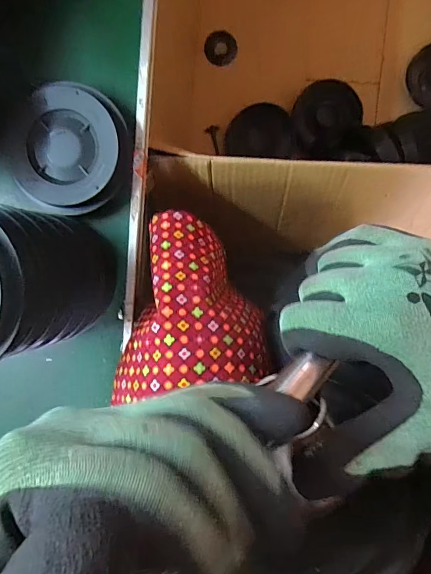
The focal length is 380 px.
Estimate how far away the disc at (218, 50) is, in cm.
73.6
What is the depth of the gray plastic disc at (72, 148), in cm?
37.5
